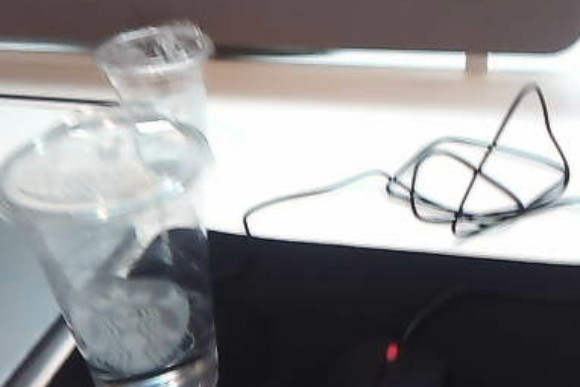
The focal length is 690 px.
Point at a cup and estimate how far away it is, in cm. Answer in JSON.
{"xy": [100, 191], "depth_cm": 28.7}
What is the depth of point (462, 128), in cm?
63.1
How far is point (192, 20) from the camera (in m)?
0.792
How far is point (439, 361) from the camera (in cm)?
36.9
